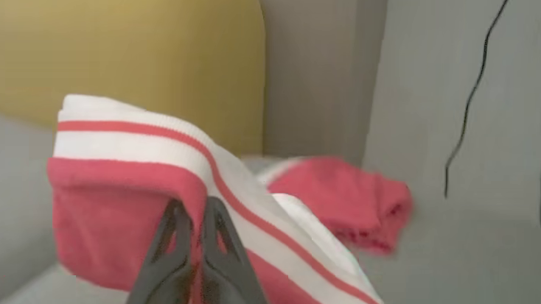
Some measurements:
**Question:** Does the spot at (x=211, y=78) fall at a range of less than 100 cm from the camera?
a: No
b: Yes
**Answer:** b

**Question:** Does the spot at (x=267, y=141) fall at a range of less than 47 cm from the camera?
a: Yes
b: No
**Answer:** b

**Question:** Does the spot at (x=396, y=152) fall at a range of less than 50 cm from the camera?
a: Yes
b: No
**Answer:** b

